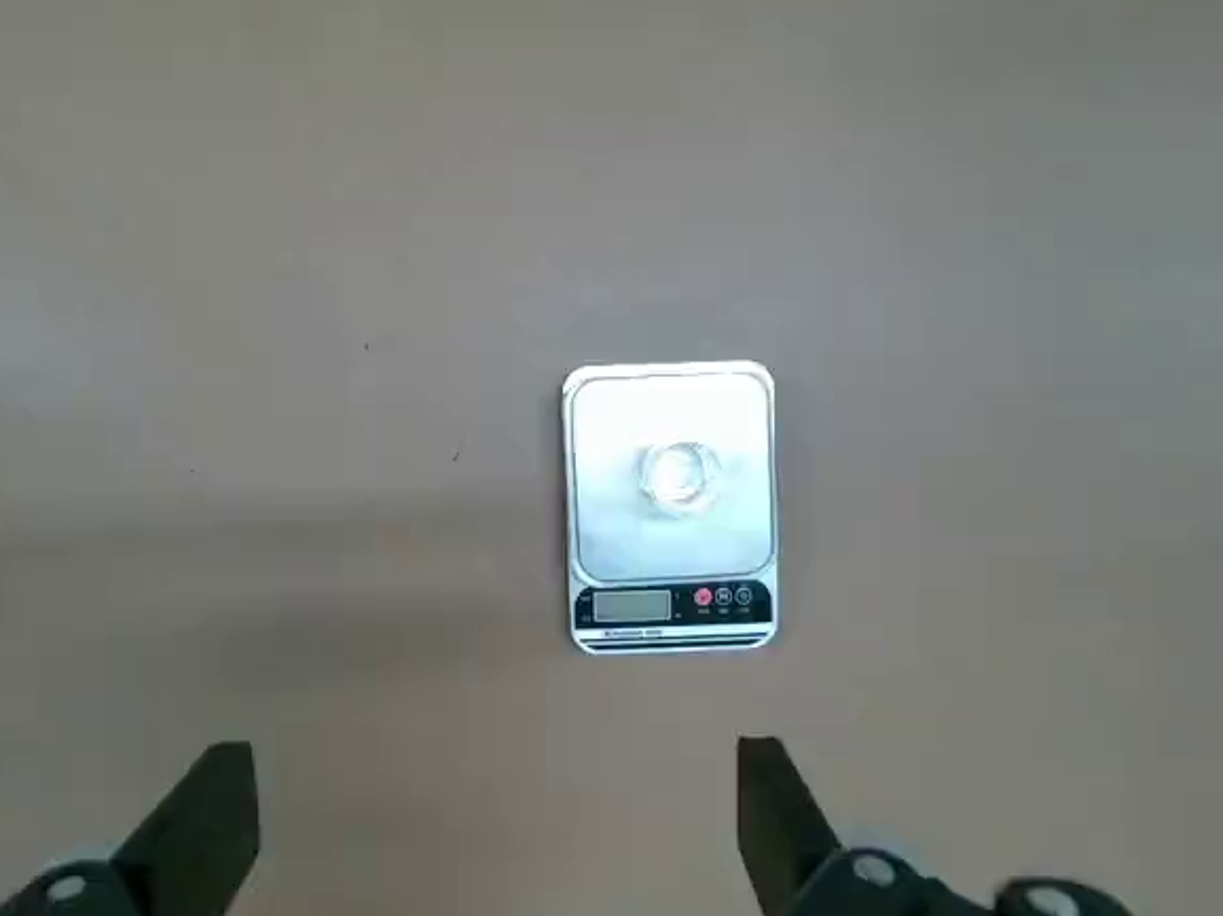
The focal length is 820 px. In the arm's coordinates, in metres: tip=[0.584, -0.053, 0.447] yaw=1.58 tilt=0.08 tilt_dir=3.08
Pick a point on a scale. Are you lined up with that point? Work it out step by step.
Scale: at (669, 443)
Where the gripper would land: (536, 509)
Offset right in the picture ≈ 0.091 m
Offset up in the picture ≈ 0.048 m
Picture right, in the arm's axes = (cos(yaw), sin(yaw)) = (cos(1.58), sin(1.58)) = (-0.009, 1.000)
Picture up, in the arm's axes = (-sin(yaw), cos(yaw)) = (-1.000, -0.009)
Move = offset right × picture right + offset up × picture up = 0.091 × (-0.009, 1.000) + 0.048 × (-1.000, -0.009) = (-0.049, 0.091) m
New position = tip + move = (0.584, -0.053) + (-0.049, 0.091) = (0.535, 0.038) m
Distance to move = √((-0.049)² + 0.091²) = 0.103 m
Lined up (within 0.02 m)? 0.103 ≥ 0.02, so no
